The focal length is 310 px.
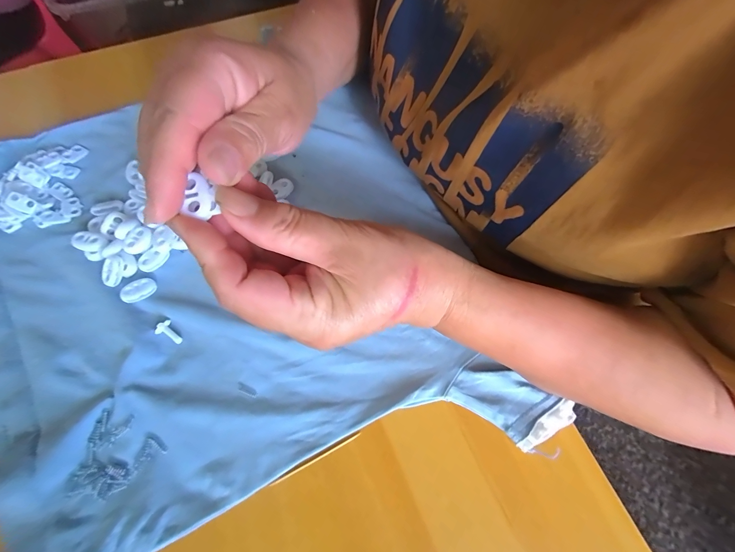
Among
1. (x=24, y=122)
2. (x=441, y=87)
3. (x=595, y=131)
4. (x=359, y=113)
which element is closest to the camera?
(x=595, y=131)

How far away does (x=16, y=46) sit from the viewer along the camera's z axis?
0.632m

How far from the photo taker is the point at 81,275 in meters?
0.232

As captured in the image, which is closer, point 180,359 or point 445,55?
point 445,55

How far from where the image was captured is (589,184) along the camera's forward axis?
0.147 meters

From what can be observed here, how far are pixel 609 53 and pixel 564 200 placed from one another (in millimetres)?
62

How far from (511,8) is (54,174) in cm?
34.5

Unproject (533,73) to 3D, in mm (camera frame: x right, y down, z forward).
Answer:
(75, -91, 142)

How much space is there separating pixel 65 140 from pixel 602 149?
15.33 inches

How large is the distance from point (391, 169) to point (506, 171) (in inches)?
4.82

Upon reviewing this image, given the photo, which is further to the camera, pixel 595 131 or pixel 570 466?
pixel 570 466

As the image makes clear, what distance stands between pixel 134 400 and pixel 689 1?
0.312 meters

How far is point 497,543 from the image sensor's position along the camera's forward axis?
0.186 m

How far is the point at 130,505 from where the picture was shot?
0.183 metres

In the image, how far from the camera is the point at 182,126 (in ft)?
0.410

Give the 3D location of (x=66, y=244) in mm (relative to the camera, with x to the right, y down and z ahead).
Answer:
(-228, -24, 238)

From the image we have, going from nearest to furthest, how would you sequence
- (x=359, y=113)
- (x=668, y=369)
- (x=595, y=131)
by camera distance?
(x=595, y=131), (x=668, y=369), (x=359, y=113)

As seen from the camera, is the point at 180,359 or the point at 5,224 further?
the point at 5,224

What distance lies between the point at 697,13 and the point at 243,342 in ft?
0.834

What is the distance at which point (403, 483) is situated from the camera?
0.198 m

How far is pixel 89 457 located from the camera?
0.192 meters

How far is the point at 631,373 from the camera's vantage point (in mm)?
165

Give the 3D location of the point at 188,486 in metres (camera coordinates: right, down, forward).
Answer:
(-0.107, 0.126, 0.189)
